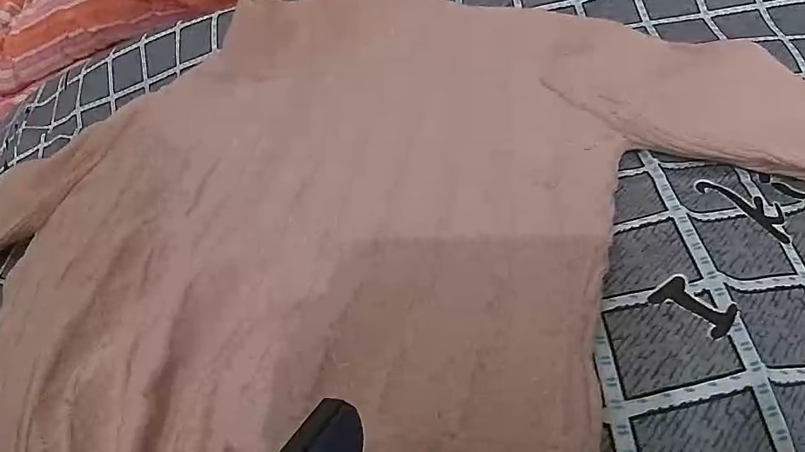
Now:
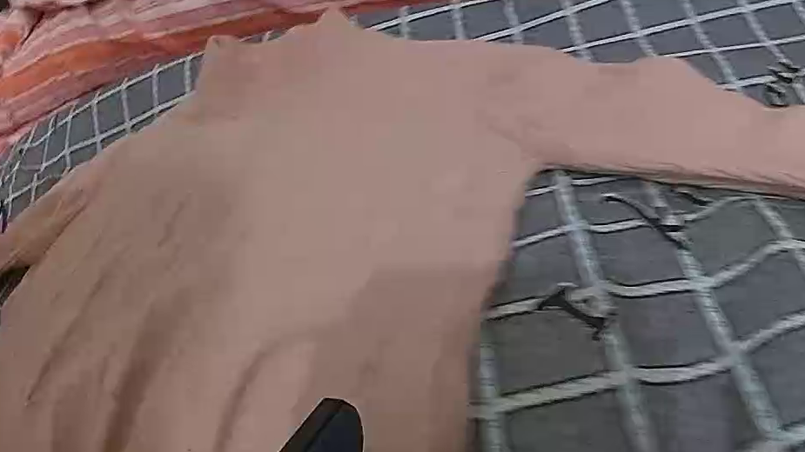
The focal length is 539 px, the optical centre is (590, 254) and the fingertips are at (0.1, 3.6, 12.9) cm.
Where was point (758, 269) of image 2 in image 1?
out of view
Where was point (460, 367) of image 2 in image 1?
[584, 366]
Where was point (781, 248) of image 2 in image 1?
out of view
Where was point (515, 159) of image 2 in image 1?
[599, 136]
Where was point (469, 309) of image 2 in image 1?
[580, 300]
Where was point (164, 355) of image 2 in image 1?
[199, 336]
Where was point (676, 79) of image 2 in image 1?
[754, 64]
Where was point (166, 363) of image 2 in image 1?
[204, 350]
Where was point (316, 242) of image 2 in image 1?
[381, 216]
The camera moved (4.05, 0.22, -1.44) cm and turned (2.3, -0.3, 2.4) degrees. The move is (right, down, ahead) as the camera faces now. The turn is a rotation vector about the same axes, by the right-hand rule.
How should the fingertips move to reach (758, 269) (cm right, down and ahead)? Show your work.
Same point in image 1: out of view, so can't triangulate
Estimated depth ~ 19.8 cm
Right of the camera ~ 6.4 cm
Down from the camera ~ 0.6 cm
From the fingertips = (right, down, depth) - fingertips = (6.4, 0.6, 19.8) - (0.1, 3.6, 12.9) = (6.3, -3.0, 6.9) cm
Would closing now pinch that exact spot? no
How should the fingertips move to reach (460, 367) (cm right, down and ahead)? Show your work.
Same point in image 1: (584, 366)
Lens distortion: small
Corrected for the turn = (584, 366) rotated by (-2.3, 0.3, -2.4) degrees = (592, 389)
Shift in x = 592 - 460 = 132 px
Pixels from centre = 592 - 590 = 2 px
Depth = (focal length * move right - pixels from centre * move ahead) / shift = (539 * 4.05 - 2 * (-1.44)) / 132 = (2182.95 - (-2.88)) / 132 = 2185.83 / 132 = 16.6 cm
Right of the camera ~ -4.1 cm
Down from the camera ~ 3.6 cm
From the fingertips = (right, down, depth) - fingertips = (-4.1, 3.6, 16.6) - (0.1, 3.6, 12.9) = (-4.2, 0.0, 3.7) cm
Would closing now pinch that exact spot? no
